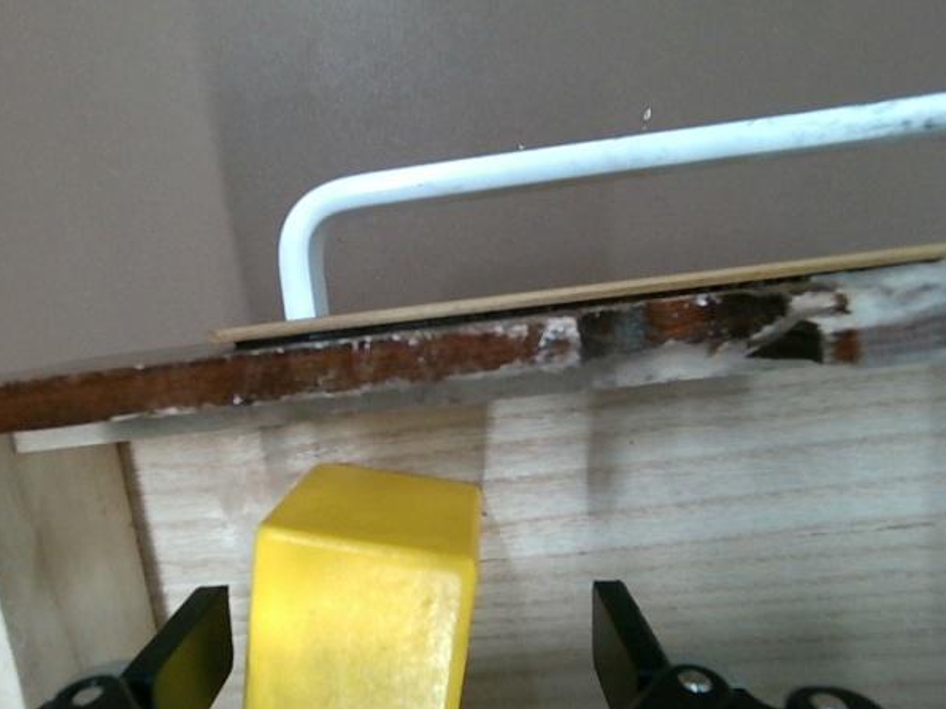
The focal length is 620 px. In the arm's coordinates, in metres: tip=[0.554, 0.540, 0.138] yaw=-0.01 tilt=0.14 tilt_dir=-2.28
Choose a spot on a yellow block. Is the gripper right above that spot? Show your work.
Yellow block: pixel (365, 554)
Spot straight below the gripper: (412, 593)
Offset right in the image ≈ -0.005 m
Offset up in the image ≈ 0.027 m
Image right, in the arm's axes = (cos(yaw), sin(yaw)) = (cos(-0.01), sin(-0.01)) = (1.000, -0.010)
Image up, in the arm's axes = (-sin(yaw), cos(yaw)) = (0.010, 1.000)
Move = offset right × image right + offset up × image up = -0.005 × (1.000, -0.010) + 0.027 × (0.010, 1.000) = (-0.005, 0.027) m
Target = tip + move = (0.554, 0.540) + (-0.005, 0.027) = (0.549, 0.567) m
Length of the move = √((-0.005)² + 0.027²) = 0.027 m
Lined up (within 0.02 m)? 0.027 ≥ 0.02, so no
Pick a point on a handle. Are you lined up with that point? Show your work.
Handle: pixel (922, 114)
Spot straight below the gripper: (412, 593)
Offset right in the image ≈ 0.108 m
Offset up in the image ≈ 0.117 m
Image right, in the arm's axes = (cos(yaw), sin(yaw)) = (cos(-0.01), sin(-0.01)) = (1.000, -0.010)
Image up, in the arm's axes = (-sin(yaw), cos(yaw)) = (0.010, 1.000)
Move = offset right × image right + offset up × image up = 0.108 × (1.000, -0.010) + 0.117 × (0.010, 1.000) = (0.109, 0.116) m
Target = tip + move = (0.554, 0.540) + (0.109, 0.116) = (0.663, 0.656) m
Length of the move = √(0.109² + 0.116²) = 0.159 m
Lined up (within 0.02 m)? 0.159 ≥ 0.02, so no
